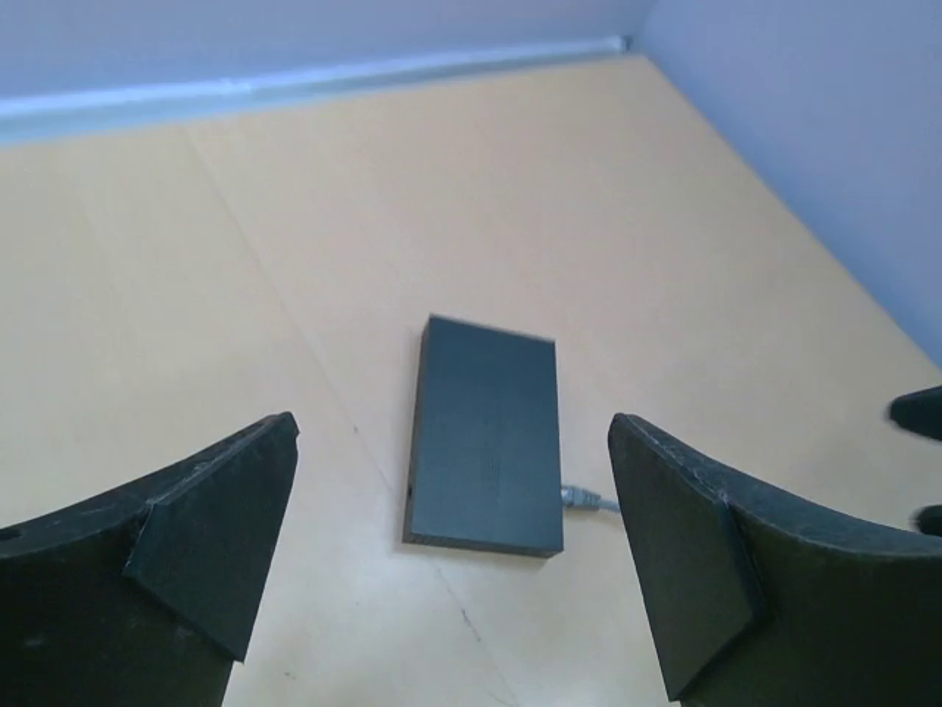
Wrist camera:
Operator: How far does the hand need to go straight ahead to be even with the dark TP-Link switch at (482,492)?
1: 4.1 cm
2: 8.4 cm
Robot: 2: 8.4 cm
Operator: sideways offset the dark TP-Link switch vs gripper
(in centimetres)
Robot: 1.0 cm right
